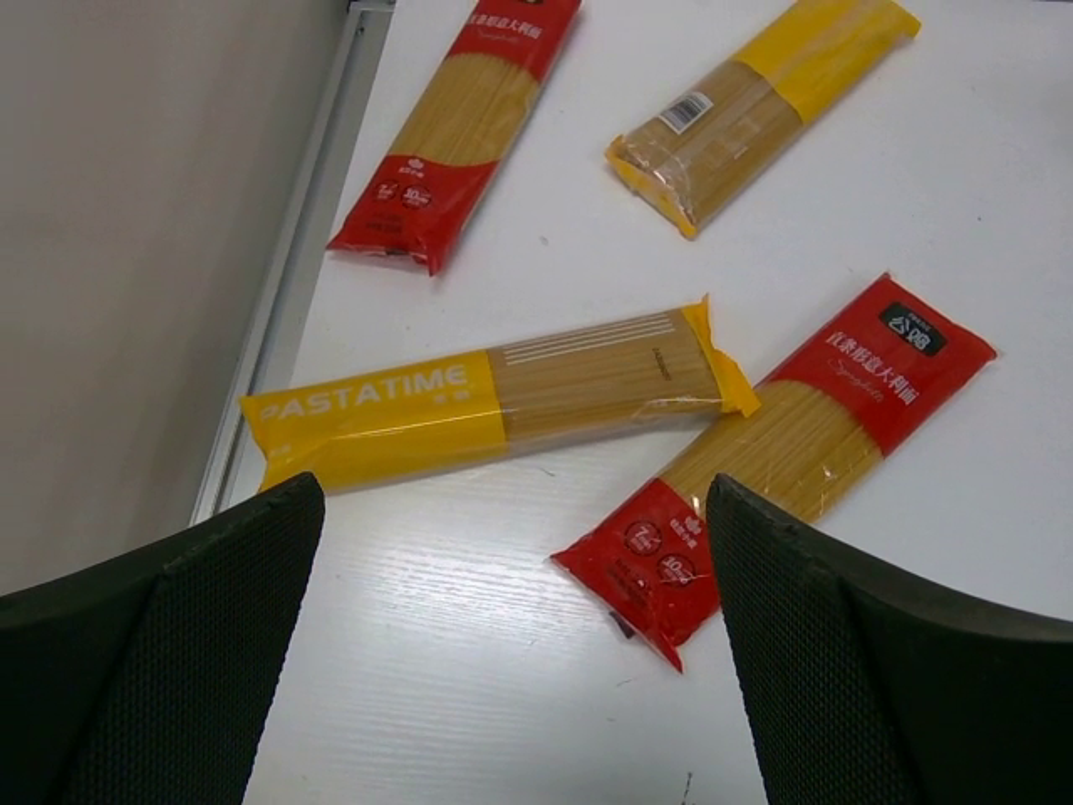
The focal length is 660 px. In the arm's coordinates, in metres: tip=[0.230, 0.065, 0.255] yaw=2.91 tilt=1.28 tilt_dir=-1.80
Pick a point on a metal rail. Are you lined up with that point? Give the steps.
Metal rail: pixel (295, 252)
Spot straight below the gripper: (534, 605)
Error right in the image ≈ -0.187 m
Error up in the image ≈ 0.263 m
Image right, in the arm's axes = (cos(yaw), sin(yaw)) = (cos(2.91), sin(2.91)) = (-0.973, 0.230)
Image up, in the arm's axes = (-sin(yaw), cos(yaw)) = (-0.230, -0.973)
Move = error right × image right + error up × image up = -0.187 × (-0.973, 0.230) + 0.263 × (-0.230, -0.973) = (0.121, -0.299) m
Goal = tip + move = (0.230, 0.065) + (0.121, -0.299) = (0.351, -0.234) m
Length of the move = √(0.121² + (-0.299)²) = 0.323 m
Lined up (within 0.02 m)? 0.323 ≥ 0.02, so no
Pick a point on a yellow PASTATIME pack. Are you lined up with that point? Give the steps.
Yellow PASTATIME pack: pixel (487, 394)
Spot straight below the gripper: (534, 605)
Error right in the image ≈ -0.029 m
Error up in the image ≈ 0.120 m
Image right, in the arm's axes = (cos(yaw), sin(yaw)) = (cos(2.91), sin(2.91)) = (-0.973, 0.230)
Image up, in the arm's axes = (-sin(yaw), cos(yaw)) = (-0.230, -0.973)
Move = error right × image right + error up × image up = -0.029 × (-0.973, 0.230) + 0.120 × (-0.230, -0.973) = (0.001, -0.123) m
Goal = tip + move = (0.230, 0.065) + (0.001, -0.123) = (0.231, -0.058) m
Length of the move = √(0.001² + (-0.123)²) = 0.123 m
Lined up (within 0.02 m)? 0.123 ≥ 0.02, so no
